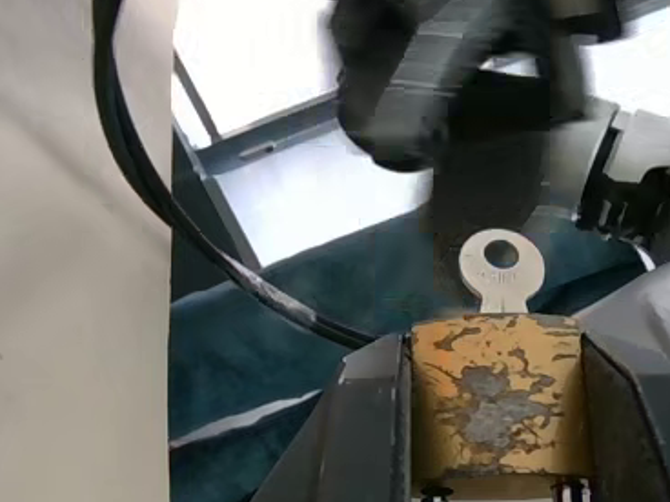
> Compute the depth of the spot at pixel x=659, y=435 in camera coordinates.
Approx. 2.6 in
> Who is nearer to the camera, the spot at pixel x=406, y=497 or the key? Write "skip" for anything that's not in the picture.
The spot at pixel x=406, y=497
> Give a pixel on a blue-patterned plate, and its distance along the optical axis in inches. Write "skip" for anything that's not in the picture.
skip
